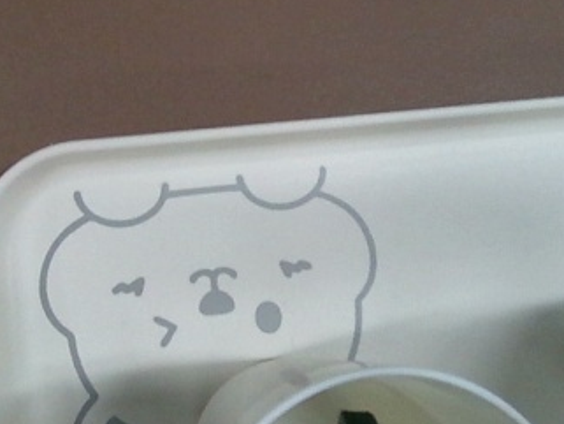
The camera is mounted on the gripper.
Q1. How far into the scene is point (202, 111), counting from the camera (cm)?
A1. 21.4 cm

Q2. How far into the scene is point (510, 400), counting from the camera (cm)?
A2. 22.8 cm

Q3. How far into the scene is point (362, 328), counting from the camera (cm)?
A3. 21.9 cm

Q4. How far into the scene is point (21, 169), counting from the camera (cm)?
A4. 18.8 cm

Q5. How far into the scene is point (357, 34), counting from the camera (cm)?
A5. 22.8 cm

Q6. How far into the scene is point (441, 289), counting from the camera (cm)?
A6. 22.6 cm

